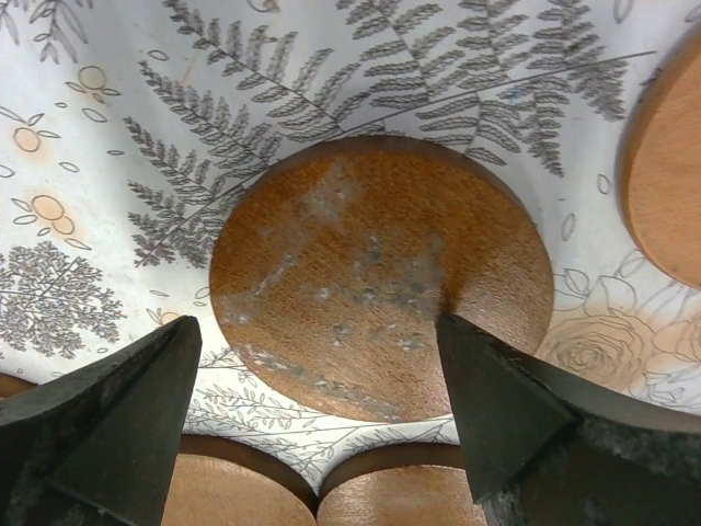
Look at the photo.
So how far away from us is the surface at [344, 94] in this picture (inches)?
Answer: About 5 inches.
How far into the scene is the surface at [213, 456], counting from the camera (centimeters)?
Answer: About 21 centimeters.
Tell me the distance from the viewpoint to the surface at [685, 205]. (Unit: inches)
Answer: About 5 inches.
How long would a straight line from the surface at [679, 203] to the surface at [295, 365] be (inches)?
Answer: About 5 inches.
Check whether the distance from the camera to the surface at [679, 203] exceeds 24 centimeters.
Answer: No.
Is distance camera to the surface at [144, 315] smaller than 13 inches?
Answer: Yes.
